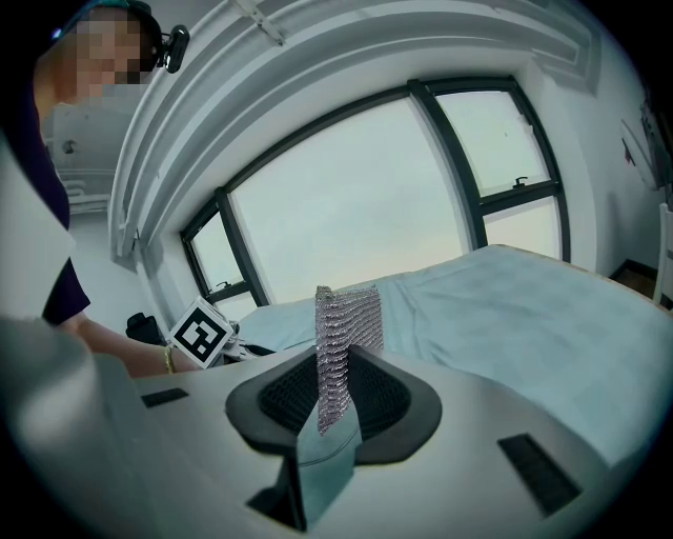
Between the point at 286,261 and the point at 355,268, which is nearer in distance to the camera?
the point at 355,268

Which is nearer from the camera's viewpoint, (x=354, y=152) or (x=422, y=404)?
(x=422, y=404)

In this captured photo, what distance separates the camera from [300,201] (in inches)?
42.32

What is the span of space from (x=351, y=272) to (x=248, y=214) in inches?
39.32

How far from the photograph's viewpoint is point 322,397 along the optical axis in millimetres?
92

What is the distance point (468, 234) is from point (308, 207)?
1.049 metres

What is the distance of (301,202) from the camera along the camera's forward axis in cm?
107.3

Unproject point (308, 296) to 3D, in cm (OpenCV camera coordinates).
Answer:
(-21.4, 22.8, 124.7)

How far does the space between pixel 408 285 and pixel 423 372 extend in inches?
19.30

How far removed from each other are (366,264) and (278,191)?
0.857m

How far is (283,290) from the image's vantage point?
1.312 metres

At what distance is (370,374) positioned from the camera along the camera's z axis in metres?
0.076

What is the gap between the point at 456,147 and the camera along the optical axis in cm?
63.1

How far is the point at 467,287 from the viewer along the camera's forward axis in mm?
341

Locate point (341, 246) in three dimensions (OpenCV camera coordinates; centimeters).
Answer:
(4.0, -14.3, 107.0)

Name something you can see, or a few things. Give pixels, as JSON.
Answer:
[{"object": "silver mesh scrubber", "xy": [348, 317]}]

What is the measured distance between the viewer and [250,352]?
225 mm
